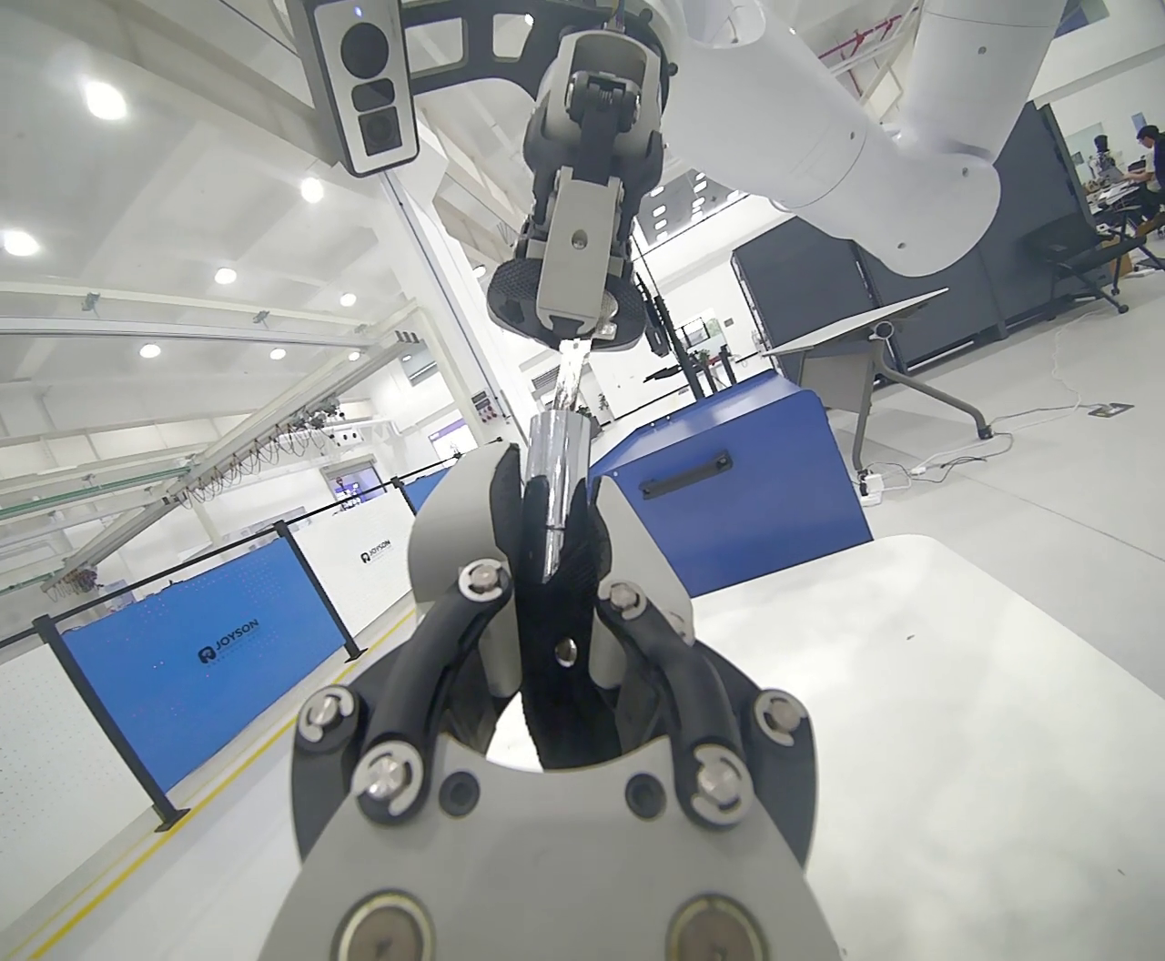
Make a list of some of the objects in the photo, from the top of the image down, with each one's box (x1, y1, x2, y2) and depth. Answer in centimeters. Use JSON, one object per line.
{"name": "dark gray partition", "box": [734, 103, 1090, 367], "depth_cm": 345.1}
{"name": "white folding table", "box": [764, 288, 993, 474], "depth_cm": 225.9}
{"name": "blue metal cabinet", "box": [592, 372, 872, 596], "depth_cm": 63.2}
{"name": "blue barrier panel", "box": [404, 468, 450, 511], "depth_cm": 490.2}
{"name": "white barrier panel", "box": [294, 490, 414, 635], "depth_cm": 384.5}
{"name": "blue barrier panel", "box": [64, 540, 344, 790], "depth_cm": 238.6}

